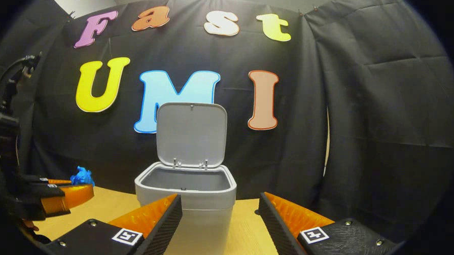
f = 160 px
1. Can you tell me which is farther away, the lid @ (191,134) or the bin @ (187,214)?
(A) the lid
(B) the bin
A
2. Not the length, the width: how wide is the lid @ (191,134)?
(A) 11.2 centimetres
(B) 58.0 centimetres
(C) 19.3 centimetres
(D) 33.5 centimetres
C
